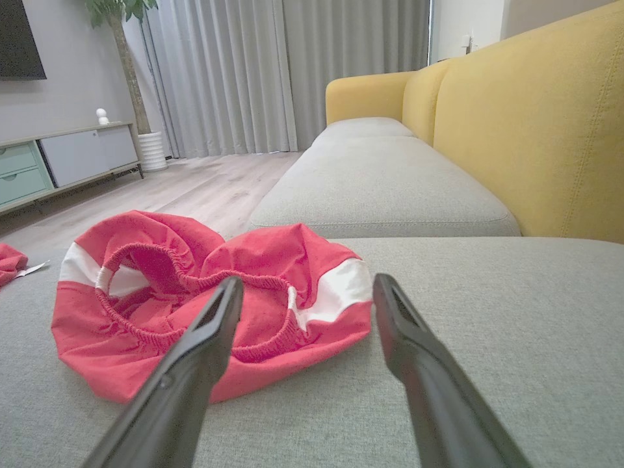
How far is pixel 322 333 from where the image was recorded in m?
0.228

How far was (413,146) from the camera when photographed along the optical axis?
121.3 cm

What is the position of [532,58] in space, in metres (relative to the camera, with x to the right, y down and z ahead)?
(0.437, -0.349, 0.659)

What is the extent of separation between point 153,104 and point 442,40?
2969mm

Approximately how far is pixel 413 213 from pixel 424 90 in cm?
135.9

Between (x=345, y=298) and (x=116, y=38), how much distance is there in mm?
3686

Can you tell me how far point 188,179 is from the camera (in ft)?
8.999

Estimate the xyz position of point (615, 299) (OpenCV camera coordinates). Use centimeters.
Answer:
(27.9, 6.0, 28.7)

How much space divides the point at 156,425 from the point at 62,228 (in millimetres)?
2284

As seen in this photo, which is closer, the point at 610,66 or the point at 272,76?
the point at 610,66

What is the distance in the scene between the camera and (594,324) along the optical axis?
0.257 meters

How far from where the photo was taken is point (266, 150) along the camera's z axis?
378.3cm

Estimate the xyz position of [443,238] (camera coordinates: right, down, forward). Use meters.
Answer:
(0.185, 0.006, 0.457)

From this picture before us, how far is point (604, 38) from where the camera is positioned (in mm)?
480

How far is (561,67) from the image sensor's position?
556mm

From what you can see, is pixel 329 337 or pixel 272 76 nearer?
pixel 329 337

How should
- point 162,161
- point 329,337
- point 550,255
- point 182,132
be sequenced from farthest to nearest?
point 182,132
point 162,161
point 550,255
point 329,337

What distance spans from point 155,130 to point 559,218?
12.639ft

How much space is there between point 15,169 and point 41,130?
685mm

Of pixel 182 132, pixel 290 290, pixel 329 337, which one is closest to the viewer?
pixel 329 337

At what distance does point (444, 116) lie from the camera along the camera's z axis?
1.333m

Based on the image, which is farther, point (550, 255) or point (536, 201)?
point (536, 201)

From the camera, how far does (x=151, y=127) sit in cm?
346.6
